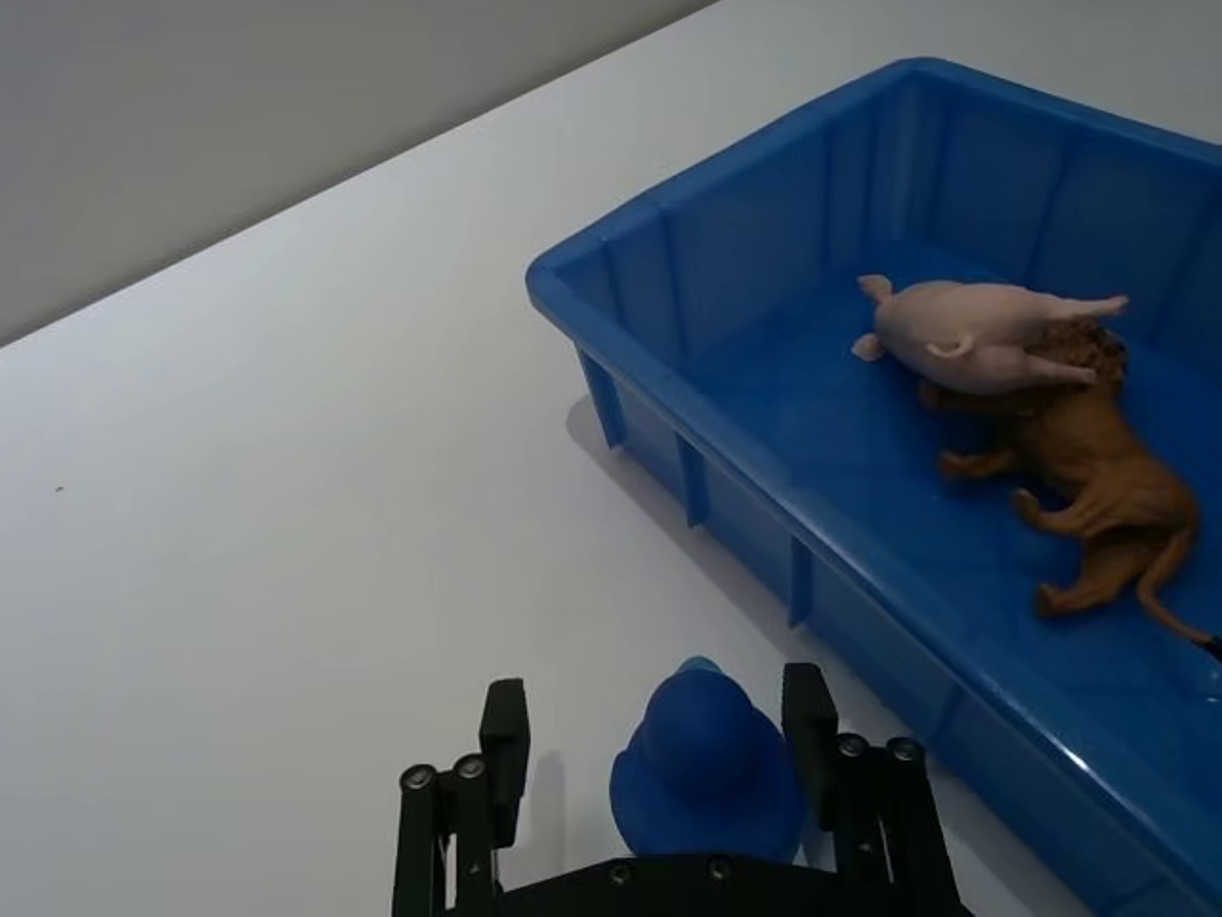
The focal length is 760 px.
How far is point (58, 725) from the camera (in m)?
0.235
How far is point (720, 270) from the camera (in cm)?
26.6
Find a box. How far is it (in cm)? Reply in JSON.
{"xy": [631, 287], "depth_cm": 24.6}
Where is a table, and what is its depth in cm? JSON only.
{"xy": [289, 497], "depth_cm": 28.2}
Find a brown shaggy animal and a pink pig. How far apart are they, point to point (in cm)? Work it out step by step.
Brown shaggy animal: at (1089, 497), depth ≈ 19.9 cm
Pink pig: at (984, 335), depth ≈ 19.3 cm
Difference across the image ≈ 5.2 cm
Depth difference = 19.9 - 19.3 = 0.6 cm
Straight-line distance = sqrt(difference across the image^2 + depth difference^2) = sqrt(5.2^2 + 0.6^2) = 5.2 cm
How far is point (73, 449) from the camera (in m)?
0.317
